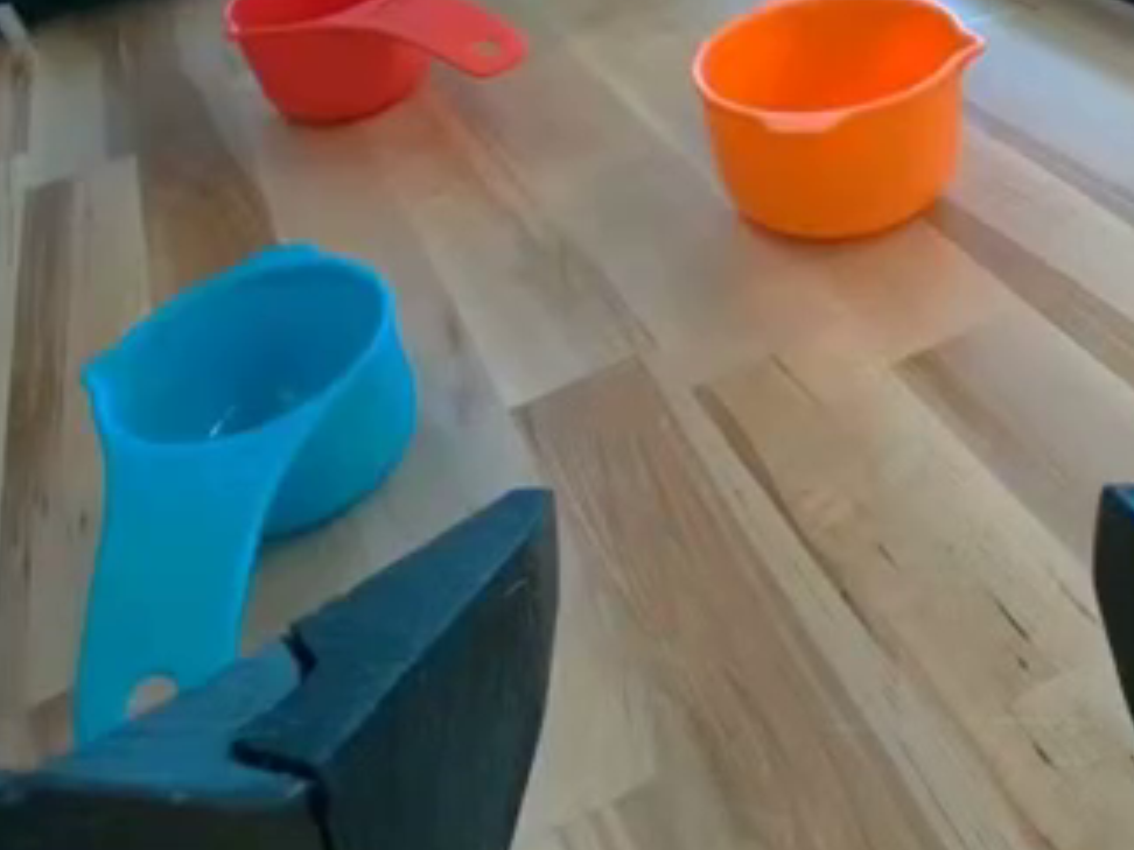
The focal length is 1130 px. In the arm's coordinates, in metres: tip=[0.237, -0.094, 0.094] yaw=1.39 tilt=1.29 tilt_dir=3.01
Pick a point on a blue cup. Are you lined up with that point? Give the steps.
Blue cup: at (257, 383)
Where the gripper would land if lowered vertically: below the picture
Gap right in the picture: about -0.154 m
Gap up in the picture: about 0.160 m
Picture right, in the arm's axes = (cos(yaw), sin(yaw)) = (cos(1.39), sin(1.39)) = (0.180, 0.984)
Picture up, in the arm's axes = (-sin(yaw), cos(yaw)) = (-0.984, 0.180)
Move = gap right * picture right + gap up * picture up = -0.154 * (0.180, 0.984) + 0.160 * (-0.984, 0.180) = (-0.185, -0.123) m
Target = tip + move = (0.237, -0.094) + (-0.185, -0.123) = (0.052, -0.217) m
Distance to move = sqrt((-0.185)^2 + (-0.123)^2) = 0.222 m
Lined up (within 0.02 m)? 0.222 >= 0.02, so no
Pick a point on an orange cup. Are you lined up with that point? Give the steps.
Orange cup: at (831, 71)
Where the gripper would land if lowered vertically: below the picture
Gap right in the picture: about 0.010 m
Gap up in the picture: about 0.266 m
Picture right, in the arm's axes = (cos(yaw), sin(yaw)) = (cos(1.39), sin(1.39)) = (0.180, 0.984)
Picture up, in the arm's axes = (-sin(yaw), cos(yaw)) = (-0.984, 0.180)
Move = gap right * picture right + gap up * picture up = 0.010 * (0.180, 0.984) + 0.266 * (-0.984, 0.180) = (-0.260, 0.058) m
Target = tip + move = (0.237, -0.094) + (-0.260, 0.058) = (-0.023, -0.036) m
Distance to move = sqrt((-0.260)^2 + 0.058^2) = 0.266 m
Lined up (within 0.02 m)? 0.266 >= 0.02, so no
